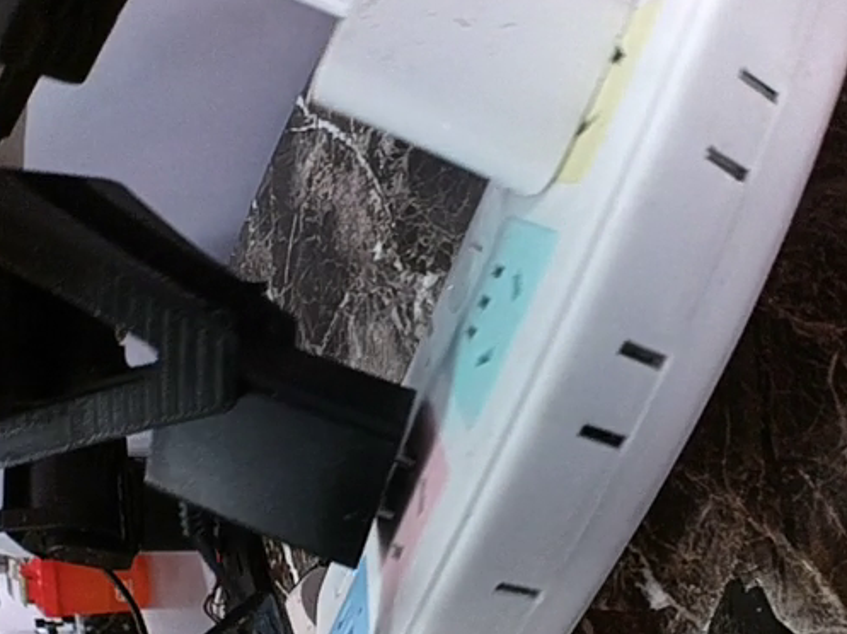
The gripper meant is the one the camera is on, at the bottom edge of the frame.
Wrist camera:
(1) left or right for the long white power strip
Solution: Right.
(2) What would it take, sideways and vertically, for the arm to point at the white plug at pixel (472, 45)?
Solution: 0 inches left, 4 inches up.
